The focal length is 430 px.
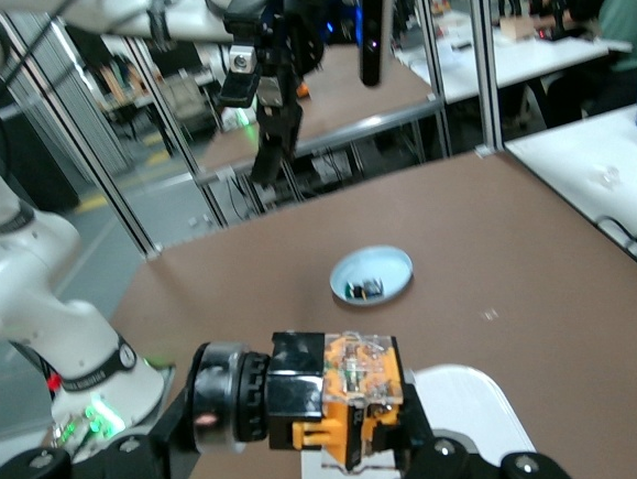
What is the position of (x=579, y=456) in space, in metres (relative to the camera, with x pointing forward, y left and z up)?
(0.520, -0.332, -0.276)

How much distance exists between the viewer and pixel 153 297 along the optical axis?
118.1 centimetres

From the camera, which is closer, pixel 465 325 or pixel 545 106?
pixel 465 325

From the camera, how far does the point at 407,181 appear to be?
4.247 ft

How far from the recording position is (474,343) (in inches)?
28.33

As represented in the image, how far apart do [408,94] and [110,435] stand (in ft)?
6.227

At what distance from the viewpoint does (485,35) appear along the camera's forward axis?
1142 millimetres

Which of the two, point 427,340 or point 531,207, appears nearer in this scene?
point 427,340

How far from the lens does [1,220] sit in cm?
64.4

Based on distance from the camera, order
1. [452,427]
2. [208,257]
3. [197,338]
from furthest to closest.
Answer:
[208,257] → [197,338] → [452,427]

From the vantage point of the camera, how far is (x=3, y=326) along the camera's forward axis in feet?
2.046

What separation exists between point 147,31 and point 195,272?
0.816m

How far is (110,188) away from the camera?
4.373 feet

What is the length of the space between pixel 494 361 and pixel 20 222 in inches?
30.80

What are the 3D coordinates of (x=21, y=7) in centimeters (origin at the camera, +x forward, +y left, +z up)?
(49.4, 33.5, 26.2)

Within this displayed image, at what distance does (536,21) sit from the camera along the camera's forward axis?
92.94 inches

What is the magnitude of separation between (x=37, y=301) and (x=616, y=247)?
3.364ft
